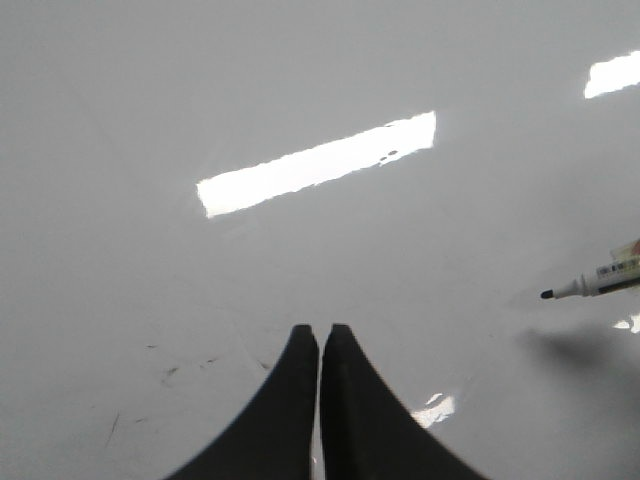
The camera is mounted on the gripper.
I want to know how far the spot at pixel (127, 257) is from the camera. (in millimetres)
297

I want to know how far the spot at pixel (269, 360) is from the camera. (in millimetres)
286

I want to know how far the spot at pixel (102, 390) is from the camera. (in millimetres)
267

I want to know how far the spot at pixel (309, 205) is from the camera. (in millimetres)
327

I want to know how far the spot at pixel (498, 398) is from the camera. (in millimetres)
297

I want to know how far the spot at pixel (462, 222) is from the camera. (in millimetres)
339

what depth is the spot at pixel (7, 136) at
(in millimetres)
316

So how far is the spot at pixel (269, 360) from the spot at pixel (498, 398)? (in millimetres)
139

